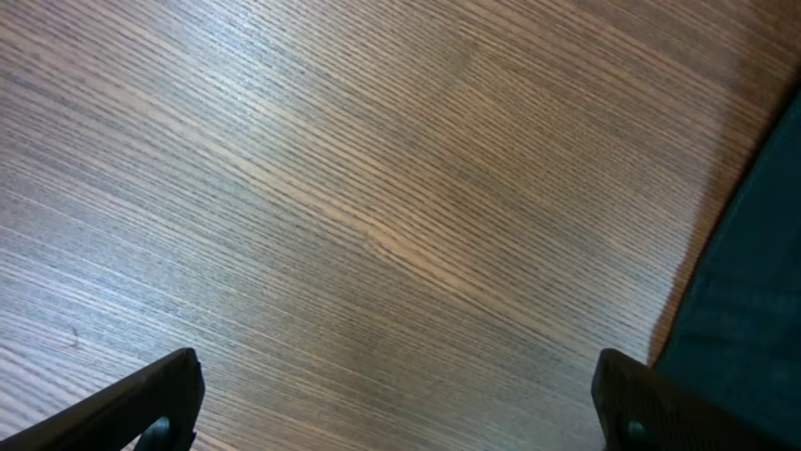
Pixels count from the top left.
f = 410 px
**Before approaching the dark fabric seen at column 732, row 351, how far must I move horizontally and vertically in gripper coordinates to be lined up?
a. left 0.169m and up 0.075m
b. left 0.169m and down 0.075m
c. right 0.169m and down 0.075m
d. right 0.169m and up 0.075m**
c

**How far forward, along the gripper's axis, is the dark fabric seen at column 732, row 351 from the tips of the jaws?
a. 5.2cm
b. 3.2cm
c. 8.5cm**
c

